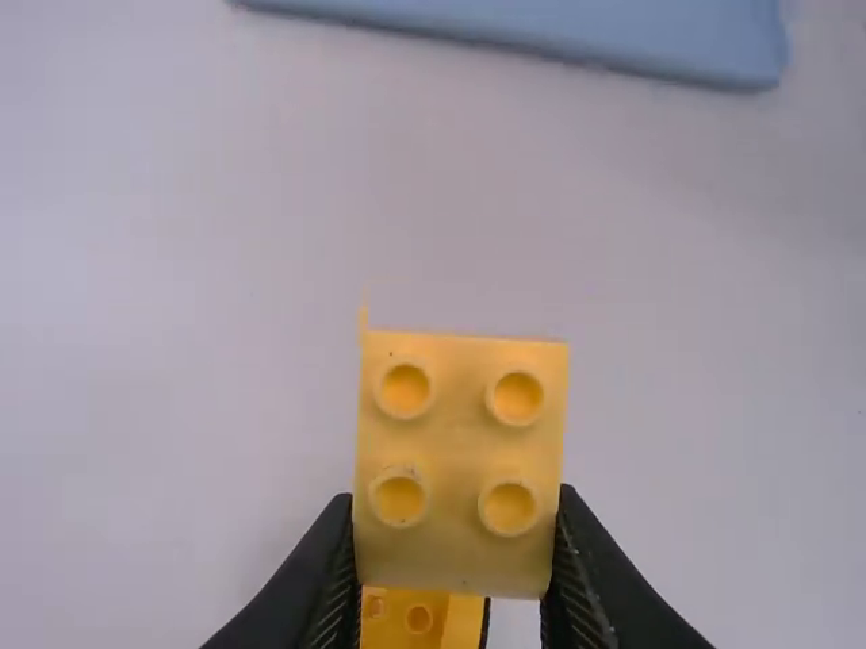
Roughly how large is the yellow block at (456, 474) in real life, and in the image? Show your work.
Physical size ≈ 3.6 cm
Endpoints: (449, 589), (466, 337)
Apparent size = √((466 - 449)² + (589 - 337)²) = 253 px
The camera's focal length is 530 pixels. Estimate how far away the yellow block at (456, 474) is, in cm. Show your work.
Depth = focal length · physical size / apparent size = 530 · 3.6 / 253 = 7.5 cm
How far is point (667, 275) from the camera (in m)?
0.27
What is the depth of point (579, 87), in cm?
33.4
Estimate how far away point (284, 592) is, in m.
0.06
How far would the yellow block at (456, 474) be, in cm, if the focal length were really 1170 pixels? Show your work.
Depth = focal length · physical size / apparent size = 1170 · 3.6 / 253 = 16.6 cm
